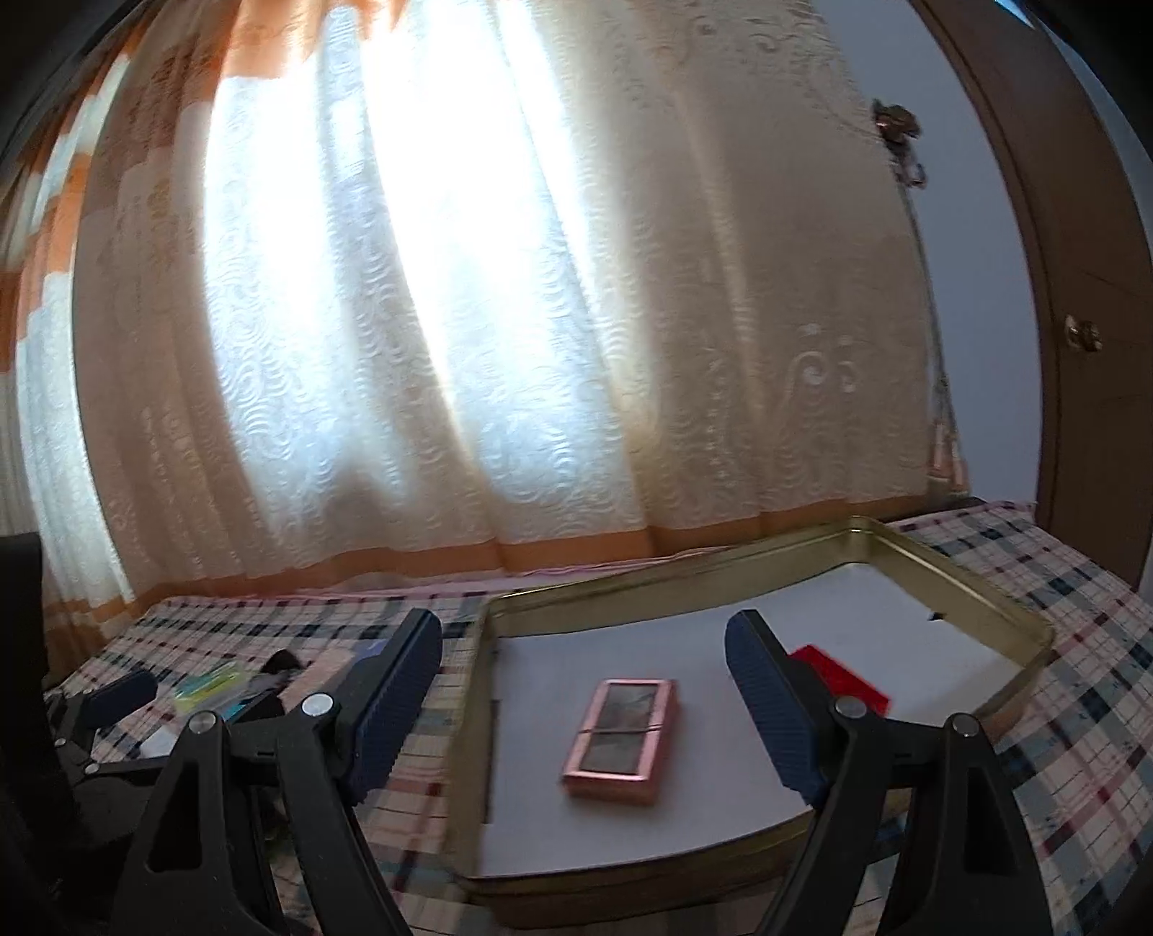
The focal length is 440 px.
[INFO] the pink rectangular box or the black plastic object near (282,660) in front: the pink rectangular box
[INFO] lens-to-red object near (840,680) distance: 17.5 cm
